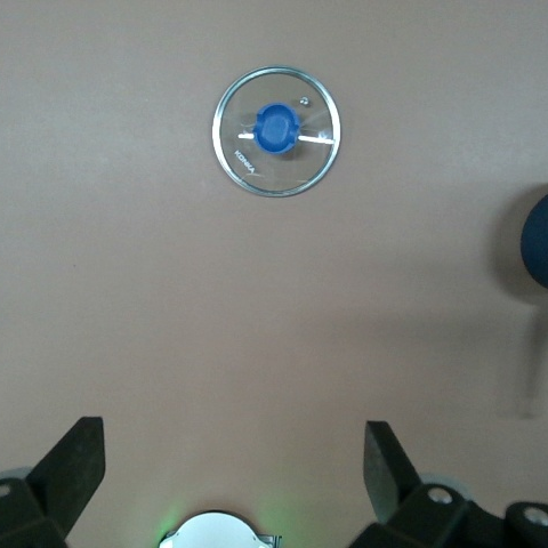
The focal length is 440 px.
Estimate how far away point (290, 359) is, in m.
0.66
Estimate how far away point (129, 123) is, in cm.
60.5
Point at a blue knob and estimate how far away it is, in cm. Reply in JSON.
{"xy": [277, 120], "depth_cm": 54.3}
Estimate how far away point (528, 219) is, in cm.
61.1
